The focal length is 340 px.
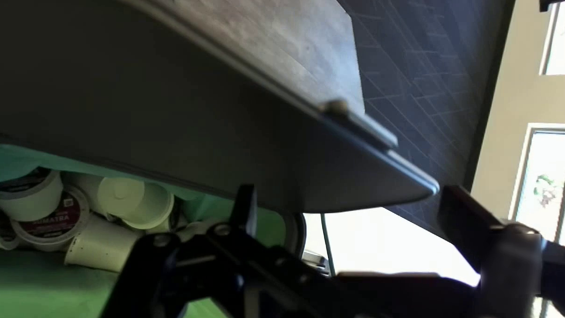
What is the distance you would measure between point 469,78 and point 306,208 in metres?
3.463

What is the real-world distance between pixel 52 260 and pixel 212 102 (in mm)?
269

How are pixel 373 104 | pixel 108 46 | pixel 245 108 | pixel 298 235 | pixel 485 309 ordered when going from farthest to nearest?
pixel 373 104
pixel 298 235
pixel 245 108
pixel 108 46
pixel 485 309

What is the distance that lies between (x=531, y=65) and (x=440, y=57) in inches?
45.15

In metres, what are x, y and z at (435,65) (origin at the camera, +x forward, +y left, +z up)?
(2.661, -1.188, 0.729)

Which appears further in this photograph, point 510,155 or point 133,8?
point 510,155

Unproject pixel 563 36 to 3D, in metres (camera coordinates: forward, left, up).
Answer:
(2.986, -2.445, 1.069)

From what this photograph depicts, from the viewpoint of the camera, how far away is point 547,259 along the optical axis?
11.0cm

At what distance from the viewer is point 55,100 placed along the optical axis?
120 mm

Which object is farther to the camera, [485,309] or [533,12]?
[533,12]

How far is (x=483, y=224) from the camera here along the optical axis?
12.6 centimetres

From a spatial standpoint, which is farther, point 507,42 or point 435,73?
point 507,42

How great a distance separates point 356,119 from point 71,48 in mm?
96

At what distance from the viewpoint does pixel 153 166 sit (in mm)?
181

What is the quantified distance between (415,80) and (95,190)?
2519 mm

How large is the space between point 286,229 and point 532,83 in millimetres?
3700

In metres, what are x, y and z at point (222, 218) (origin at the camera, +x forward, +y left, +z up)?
(0.339, 0.060, -0.060)

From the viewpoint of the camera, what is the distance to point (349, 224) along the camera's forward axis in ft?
2.329

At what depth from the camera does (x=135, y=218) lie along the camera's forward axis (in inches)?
11.87

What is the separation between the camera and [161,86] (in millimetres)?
110

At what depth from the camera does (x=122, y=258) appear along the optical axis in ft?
0.990

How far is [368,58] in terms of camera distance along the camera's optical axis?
2055mm

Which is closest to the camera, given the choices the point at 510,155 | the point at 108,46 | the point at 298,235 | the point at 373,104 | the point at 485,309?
the point at 485,309
